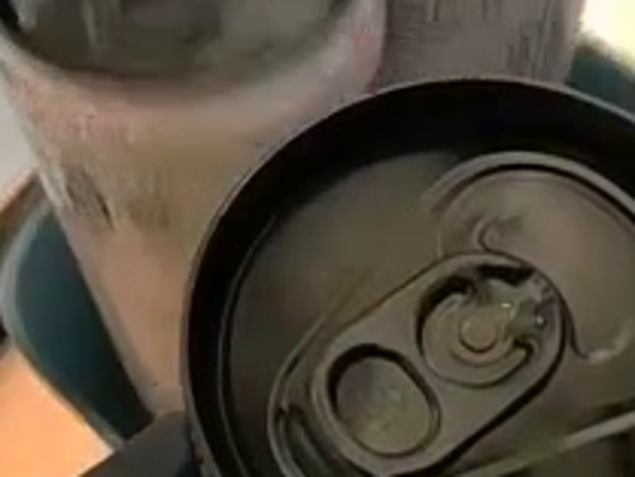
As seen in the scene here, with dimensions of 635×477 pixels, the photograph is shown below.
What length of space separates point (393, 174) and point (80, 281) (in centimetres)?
12.8

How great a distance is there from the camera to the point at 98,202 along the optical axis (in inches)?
5.44

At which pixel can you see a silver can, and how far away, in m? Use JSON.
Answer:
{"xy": [481, 387], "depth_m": 0.087}

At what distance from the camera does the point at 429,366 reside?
0.290 ft

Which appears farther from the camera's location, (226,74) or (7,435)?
(7,435)

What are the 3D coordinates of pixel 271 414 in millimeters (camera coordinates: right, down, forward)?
(-4, 16, 90)

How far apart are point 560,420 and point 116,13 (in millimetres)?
80

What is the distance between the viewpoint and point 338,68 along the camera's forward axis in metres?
0.130

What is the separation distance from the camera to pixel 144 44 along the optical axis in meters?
0.129

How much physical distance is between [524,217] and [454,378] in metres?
0.018

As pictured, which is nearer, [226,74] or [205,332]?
[205,332]

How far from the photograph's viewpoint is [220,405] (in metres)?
0.091

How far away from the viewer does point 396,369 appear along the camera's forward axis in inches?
3.50

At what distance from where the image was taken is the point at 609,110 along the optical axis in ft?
0.320

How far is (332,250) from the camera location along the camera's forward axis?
0.317ft

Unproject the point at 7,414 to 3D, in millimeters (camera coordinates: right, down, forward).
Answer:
(-85, 49, 271)
